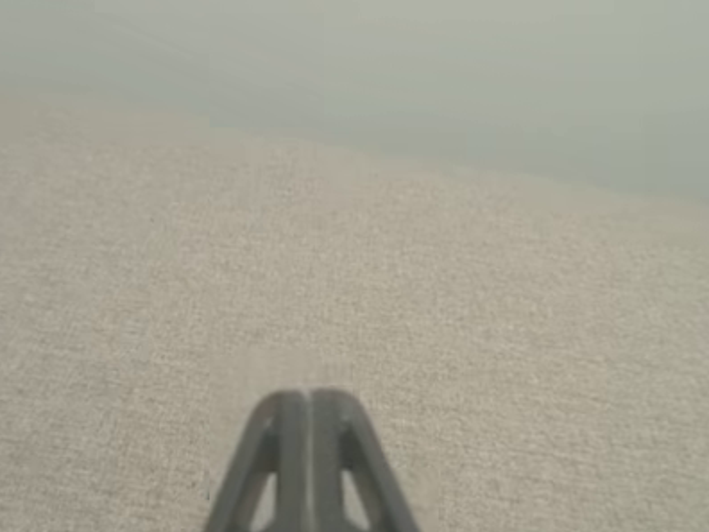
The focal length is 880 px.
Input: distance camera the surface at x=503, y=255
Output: about 15.9 inches
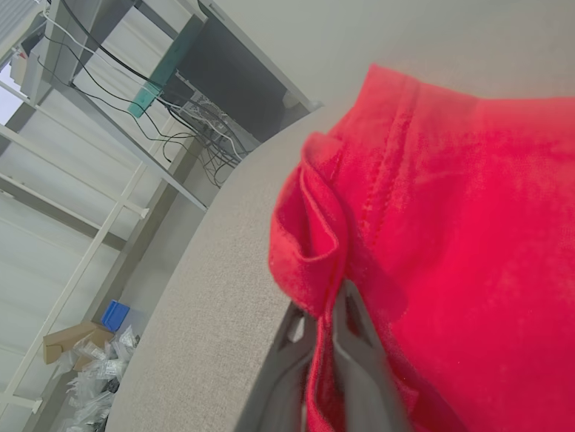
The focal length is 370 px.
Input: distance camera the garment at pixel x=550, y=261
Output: about 4.6 inches
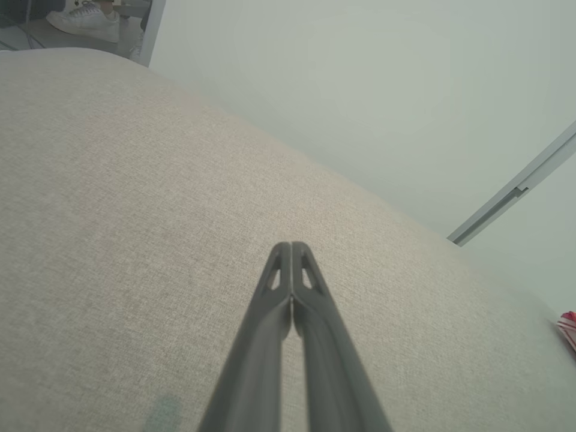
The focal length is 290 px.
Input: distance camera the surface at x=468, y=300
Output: about 14.4 inches
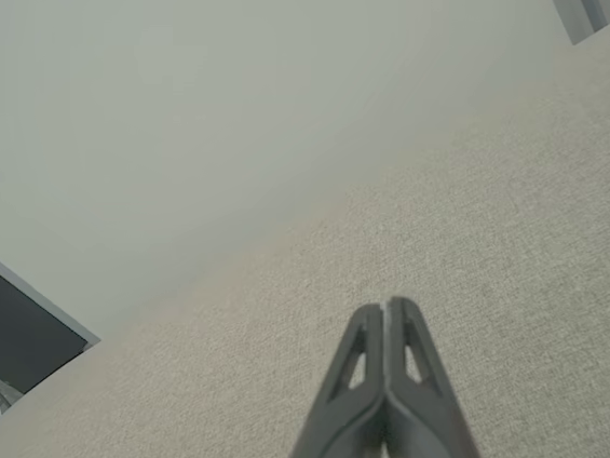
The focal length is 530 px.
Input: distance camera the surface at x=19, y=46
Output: about 30.6 inches
